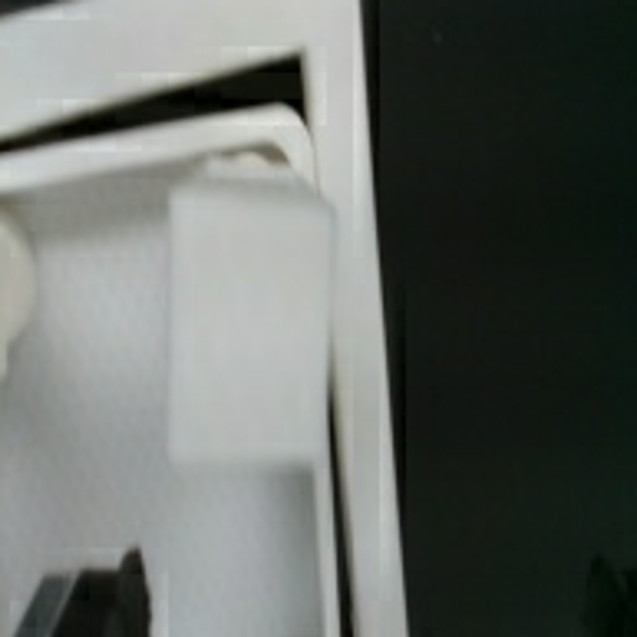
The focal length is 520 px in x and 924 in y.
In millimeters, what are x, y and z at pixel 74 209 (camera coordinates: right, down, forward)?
(-98, -25, 214)

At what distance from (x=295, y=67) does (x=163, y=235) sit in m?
0.068

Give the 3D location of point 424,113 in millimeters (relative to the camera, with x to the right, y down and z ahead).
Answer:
(47, -51, 232)

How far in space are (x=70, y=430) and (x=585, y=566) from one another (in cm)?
25.3

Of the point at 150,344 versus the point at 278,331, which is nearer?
the point at 278,331

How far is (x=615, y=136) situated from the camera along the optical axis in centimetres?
24.6

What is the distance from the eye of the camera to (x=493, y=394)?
0.827 ft

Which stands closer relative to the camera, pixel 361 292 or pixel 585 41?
pixel 361 292

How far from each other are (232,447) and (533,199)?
189mm

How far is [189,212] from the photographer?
97 millimetres

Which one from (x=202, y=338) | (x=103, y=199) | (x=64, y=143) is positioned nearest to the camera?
(x=202, y=338)

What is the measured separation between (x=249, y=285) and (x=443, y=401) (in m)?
0.168

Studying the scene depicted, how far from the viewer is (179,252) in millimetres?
97

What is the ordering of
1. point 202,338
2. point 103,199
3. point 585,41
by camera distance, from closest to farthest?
1. point 202,338
2. point 103,199
3. point 585,41

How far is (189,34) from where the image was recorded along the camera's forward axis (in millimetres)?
189

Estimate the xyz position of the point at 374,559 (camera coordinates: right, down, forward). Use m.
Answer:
(0.024, 0.058, 0.222)

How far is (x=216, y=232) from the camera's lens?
9.8cm

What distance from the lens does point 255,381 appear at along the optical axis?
10.2 cm

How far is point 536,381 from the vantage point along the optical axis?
10.01 inches

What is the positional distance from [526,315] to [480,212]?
38mm

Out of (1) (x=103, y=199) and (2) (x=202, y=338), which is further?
(1) (x=103, y=199)

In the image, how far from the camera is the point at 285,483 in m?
0.241

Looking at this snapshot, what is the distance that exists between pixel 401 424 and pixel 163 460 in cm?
10.9
